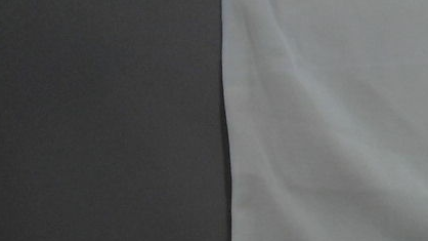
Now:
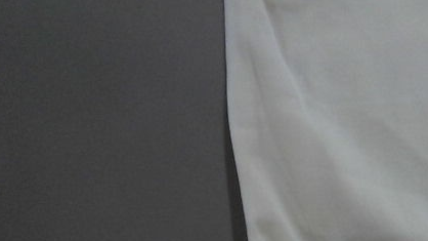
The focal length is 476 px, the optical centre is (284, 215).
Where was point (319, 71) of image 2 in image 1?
[310, 34]
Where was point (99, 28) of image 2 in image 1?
out of view
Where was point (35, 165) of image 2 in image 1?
[37, 113]
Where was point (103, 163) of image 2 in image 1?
[103, 114]
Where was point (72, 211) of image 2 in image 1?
[71, 158]
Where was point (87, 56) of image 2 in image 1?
[90, 12]
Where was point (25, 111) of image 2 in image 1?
[28, 61]
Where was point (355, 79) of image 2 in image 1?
[343, 43]
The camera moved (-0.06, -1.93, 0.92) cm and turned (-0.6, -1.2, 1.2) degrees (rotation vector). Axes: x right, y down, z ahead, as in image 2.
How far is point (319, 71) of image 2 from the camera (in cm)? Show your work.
Same point in image 1: (310, 34)
Lens distortion: small
Corrected for the turn = (310, 34) rotated by (0.6, 1.2, -1.2) degrees = (316, 27)
Disparity in y = 27 - 71 = -44 px
Pixels from centre = 27 - 215 = -188 px
Depth = (focal length * move down - pixels from centre * move ahead) / disparity = (476 * (-1.93) - (-188) * 0.92) / (-44) = (-918.68 - (-172.96)) / (-44) = -745.72 / (-44) = 16.9 cm
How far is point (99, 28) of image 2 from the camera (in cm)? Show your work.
Same point in image 1: out of view, so can't triangulate
Depth by eye: about 16.2 cm
